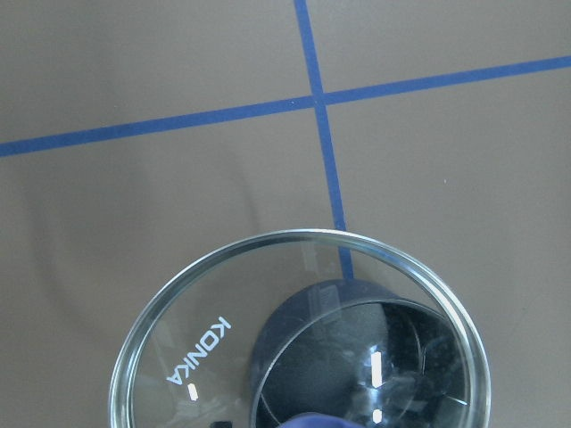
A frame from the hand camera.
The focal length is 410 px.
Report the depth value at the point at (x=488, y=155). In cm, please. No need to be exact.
38 cm
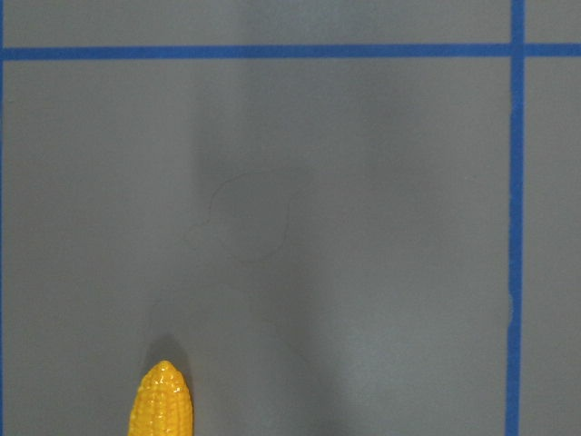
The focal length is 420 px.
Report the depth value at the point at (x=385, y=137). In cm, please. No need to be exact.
31 cm
